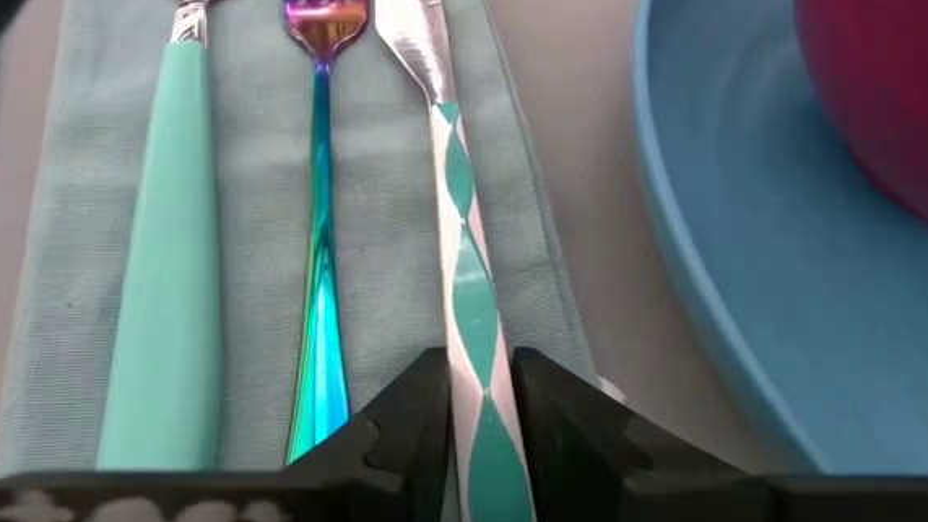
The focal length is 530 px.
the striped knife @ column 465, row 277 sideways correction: 0.4 centimeters to the left
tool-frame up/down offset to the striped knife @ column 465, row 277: 2.0 centimeters up
